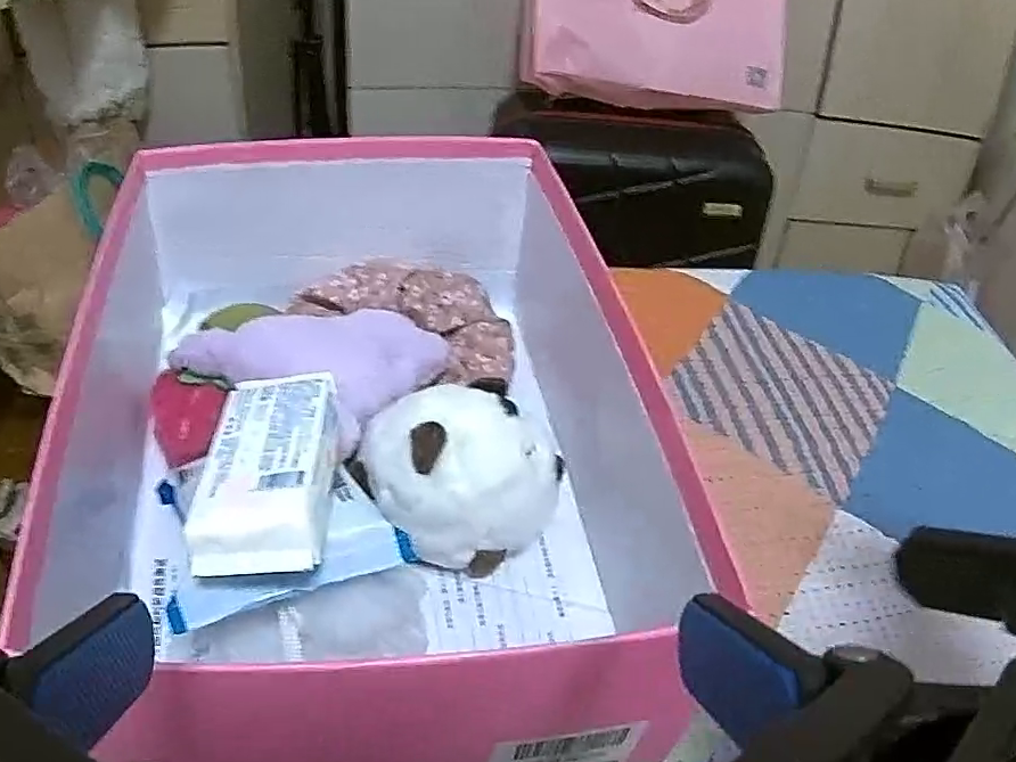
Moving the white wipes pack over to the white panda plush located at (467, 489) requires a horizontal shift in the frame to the right.
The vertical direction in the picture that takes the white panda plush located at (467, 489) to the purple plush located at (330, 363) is up.
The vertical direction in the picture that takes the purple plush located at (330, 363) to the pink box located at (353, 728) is down.
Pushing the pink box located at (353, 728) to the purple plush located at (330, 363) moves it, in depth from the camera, farther
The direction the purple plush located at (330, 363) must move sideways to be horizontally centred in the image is right.
